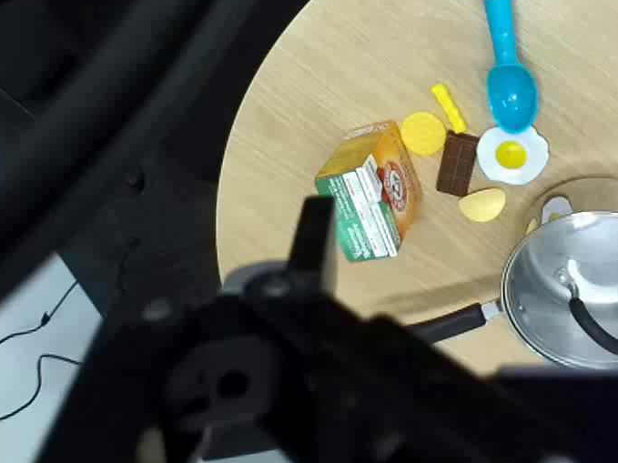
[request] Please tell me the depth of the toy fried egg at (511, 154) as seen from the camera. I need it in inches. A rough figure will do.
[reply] ~26in
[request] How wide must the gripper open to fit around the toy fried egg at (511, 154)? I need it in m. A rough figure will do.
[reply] ~0.07m
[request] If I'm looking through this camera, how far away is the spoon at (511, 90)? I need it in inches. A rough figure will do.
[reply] ~24in
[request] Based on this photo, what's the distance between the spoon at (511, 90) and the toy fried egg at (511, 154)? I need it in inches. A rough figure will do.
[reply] ~3in
